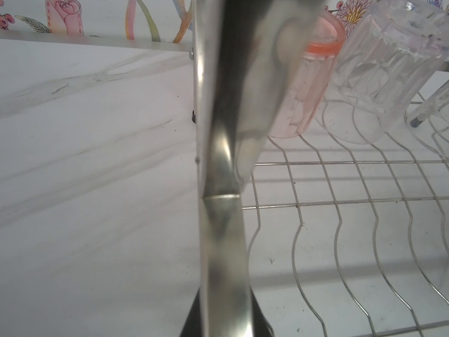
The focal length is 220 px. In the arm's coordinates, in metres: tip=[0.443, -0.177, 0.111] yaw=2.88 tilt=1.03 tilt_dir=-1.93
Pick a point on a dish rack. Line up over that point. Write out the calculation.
Dish rack: pixel (418, 288)
Going straight down, the gripper lands at: (223, 297)
Gap right in the picture ≈ 0.199 m
Gap up in the picture ≈ 0.011 m
Picture right, in the arm's axes = (cos(yaw), sin(yaw)) = (cos(2.88), sin(2.88)) = (-0.966, 0.259)
Picture up, in the arm's axes = (-sin(yaw), cos(yaw)) = (-0.259, -0.966)
Move = gap right × picture right + gap up × picture up = 0.199 × (-0.966, 0.259) + 0.011 × (-0.259, -0.966) = (-0.195, 0.041) m
New position = tip + move = (0.443, -0.177) + (-0.195, 0.041) = (0.248, -0.136) m
Length of the move = √((-0.195)² + 0.041²) = 0.199 m
Lined up already (within 0.02 m)? 0.199 ≥ 0.02, so no
